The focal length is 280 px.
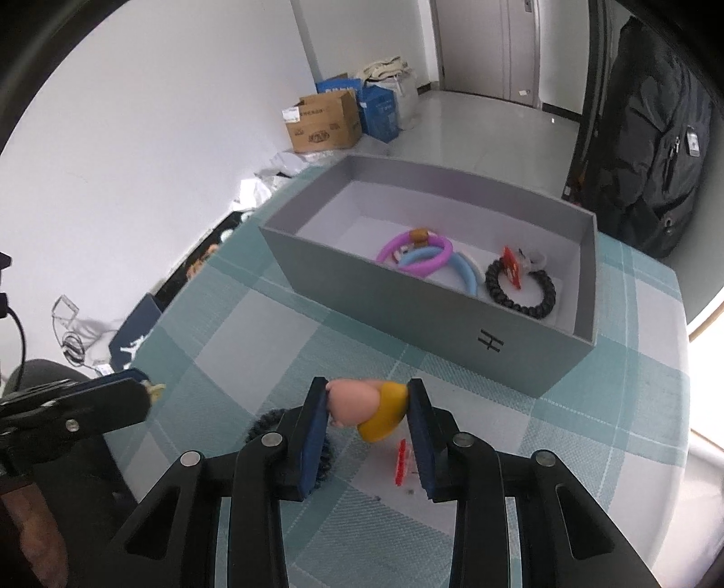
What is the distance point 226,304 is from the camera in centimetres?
20.1

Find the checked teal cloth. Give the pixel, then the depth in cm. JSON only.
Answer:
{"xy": [254, 326], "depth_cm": 18.6}

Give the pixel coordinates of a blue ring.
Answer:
(466, 271)

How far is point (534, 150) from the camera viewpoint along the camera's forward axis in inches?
40.64

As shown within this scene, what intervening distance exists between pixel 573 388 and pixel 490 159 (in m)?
1.198

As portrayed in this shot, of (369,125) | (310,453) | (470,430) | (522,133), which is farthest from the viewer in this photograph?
(522,133)

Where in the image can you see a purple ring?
(420,258)

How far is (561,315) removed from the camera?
0.137 metres

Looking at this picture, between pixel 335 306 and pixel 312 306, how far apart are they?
0.021 metres

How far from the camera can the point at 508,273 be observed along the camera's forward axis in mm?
166

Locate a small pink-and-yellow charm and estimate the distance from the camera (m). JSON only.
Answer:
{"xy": [366, 409], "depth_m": 0.103}

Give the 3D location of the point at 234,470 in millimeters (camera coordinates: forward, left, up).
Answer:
(66, 40, -46)

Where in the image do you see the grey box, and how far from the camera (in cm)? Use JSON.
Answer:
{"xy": [407, 311], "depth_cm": 13.2}

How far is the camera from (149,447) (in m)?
0.140

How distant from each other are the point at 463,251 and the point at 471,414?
0.335 ft

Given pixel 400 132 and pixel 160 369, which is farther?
pixel 400 132

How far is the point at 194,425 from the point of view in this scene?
14.8 cm

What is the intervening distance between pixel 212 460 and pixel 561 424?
161 millimetres

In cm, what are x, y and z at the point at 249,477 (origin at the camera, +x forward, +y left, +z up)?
(5.9, 3.1, -4.3)

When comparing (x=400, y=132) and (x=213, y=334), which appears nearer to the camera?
(x=213, y=334)

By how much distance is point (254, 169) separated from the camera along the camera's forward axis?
36.72 inches

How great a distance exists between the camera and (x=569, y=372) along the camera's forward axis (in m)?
0.130

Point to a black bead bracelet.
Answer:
[520, 284]
